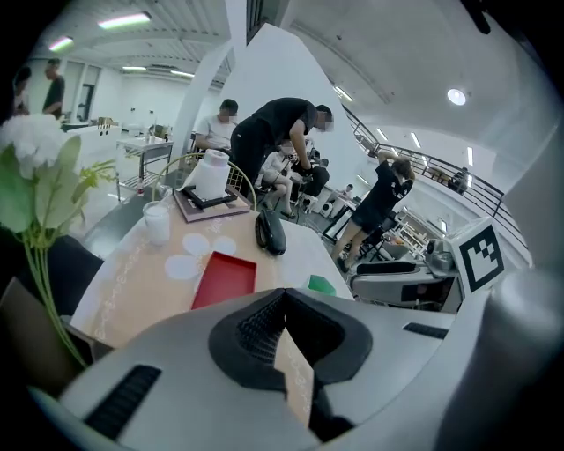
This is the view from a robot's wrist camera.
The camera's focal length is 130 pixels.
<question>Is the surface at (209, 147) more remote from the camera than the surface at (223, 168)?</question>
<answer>Yes</answer>
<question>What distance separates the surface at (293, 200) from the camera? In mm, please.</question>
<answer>3062 mm</answer>
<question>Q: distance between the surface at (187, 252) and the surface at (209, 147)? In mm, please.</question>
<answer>1472 mm</answer>
